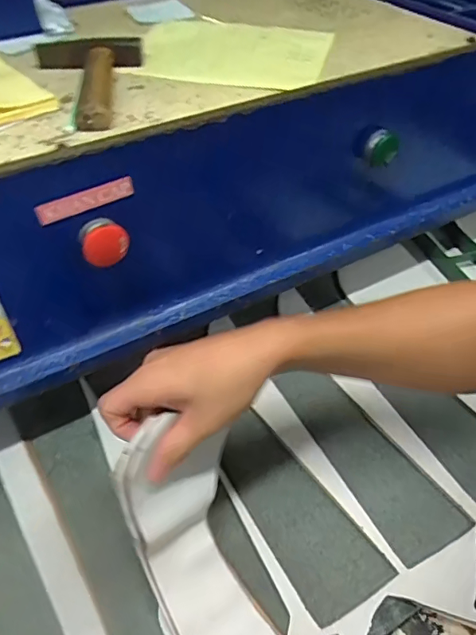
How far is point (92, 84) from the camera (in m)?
0.460
